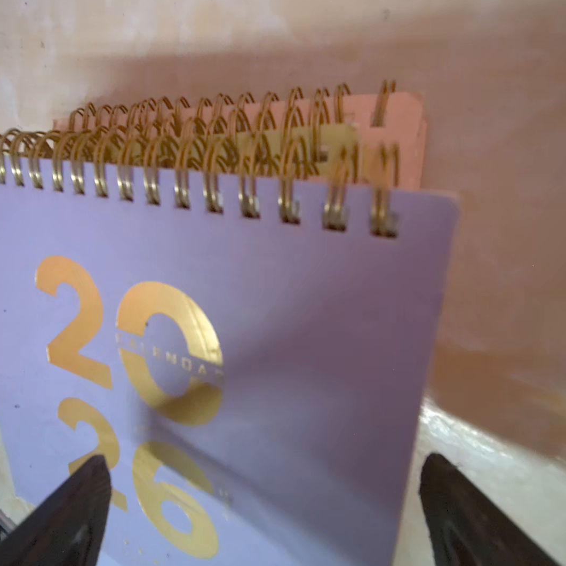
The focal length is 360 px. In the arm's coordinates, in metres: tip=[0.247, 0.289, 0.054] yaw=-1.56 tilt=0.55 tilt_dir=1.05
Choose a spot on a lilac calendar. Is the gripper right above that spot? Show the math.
Lilac calendar: pixel (200, 344)
Spot straight below the gripper: (263, 478)
Gap right in the picture ≈ -0.015 m
Gap up in the picture ≈ 0.035 m
Picture right, in the arm's axes = (cos(yaw), sin(yaw)) = (cos(-1.56), sin(-1.56)) = (0.011, -1.000)
Picture up, in the arm's axes = (-sin(yaw), cos(yaw)) = (1.000, 0.011)
Move = gap right × picture right + gap up × picture up = -0.015 × (0.011, -1.000) + 0.035 × (1.000, 0.011) = (0.035, 0.015) m
New position = tip + move = (0.247, 0.289) + (0.035, 0.015) = (0.282, 0.304) m
Length of the move = √(0.035² + 0.015²) = 0.038 m
Lined up (within 0.02 m)? 0.038 ≥ 0.02, so no
